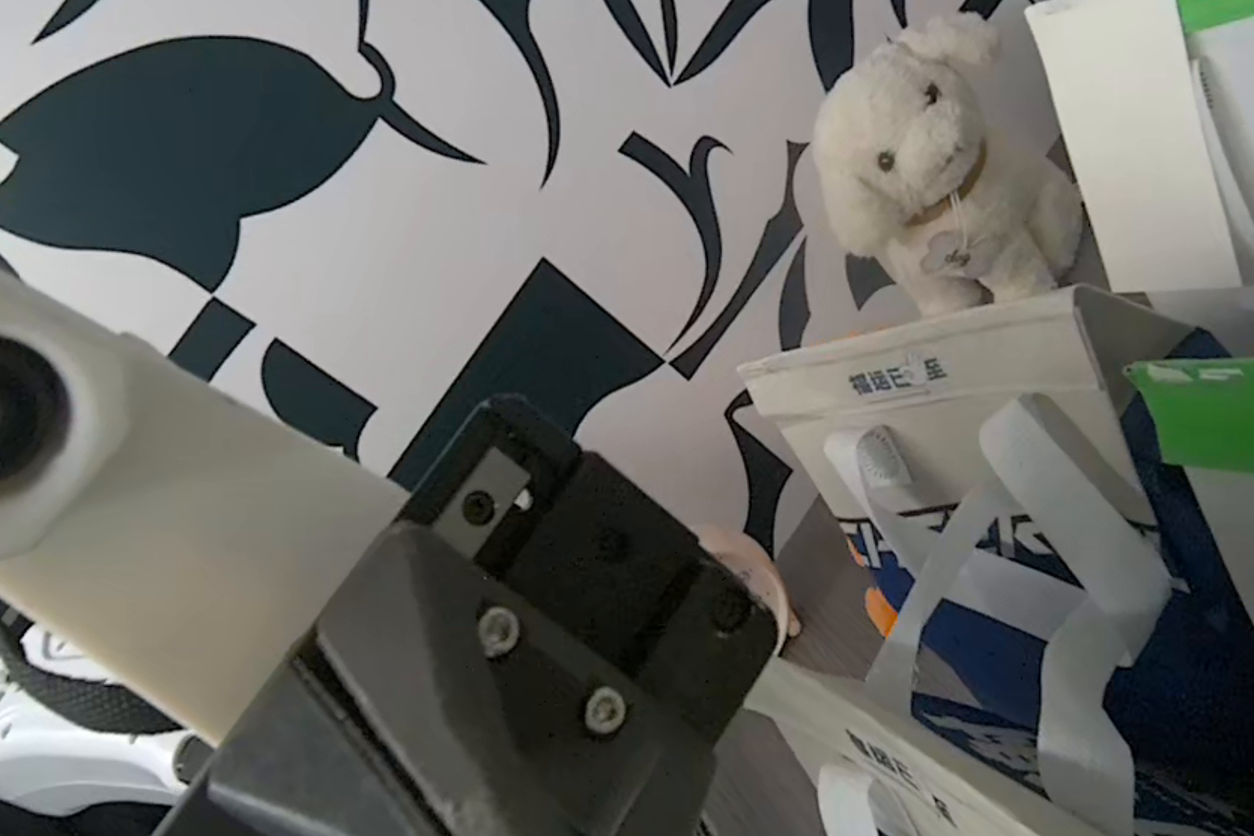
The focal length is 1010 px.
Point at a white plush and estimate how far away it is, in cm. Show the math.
Pixel: (946, 203)
Edges: (834, 234), (1013, 141)
Size in the image = sqrt((1013 - 834)^2 + (234 - 141)^2) = 202 px
Real size: about 14.7 cm
Distance from the camera = focal length * real size / size in the image = 1010 * 14.7 / 202 = 73.5 cm
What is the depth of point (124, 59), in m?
0.663
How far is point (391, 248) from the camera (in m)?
0.751
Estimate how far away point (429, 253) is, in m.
0.762
